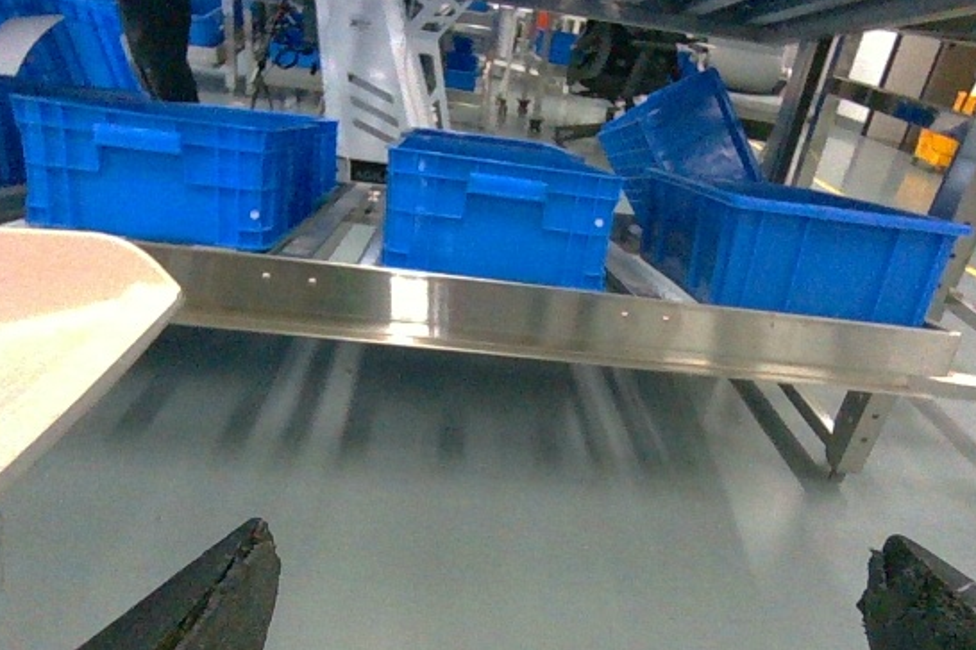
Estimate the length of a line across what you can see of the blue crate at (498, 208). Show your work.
Actual size ~ 30.4 cm
Endpoints: (388, 195), (610, 222)
Apparent size = sqrt((610 - 388)**2 + (222 - 195)**2) = 224 px
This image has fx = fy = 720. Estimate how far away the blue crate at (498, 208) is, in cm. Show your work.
Distance from the camera = focal length * actual size / apparent size = 720 * 30.4 / 224 = 97.7 cm
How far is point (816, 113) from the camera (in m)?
1.643
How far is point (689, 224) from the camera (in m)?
1.118
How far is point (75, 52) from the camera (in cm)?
142.0
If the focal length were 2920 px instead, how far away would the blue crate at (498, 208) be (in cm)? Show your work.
Distance from the camera = focal length * actual size / apparent size = 2920 * 30.4 / 224 = 396.3 cm
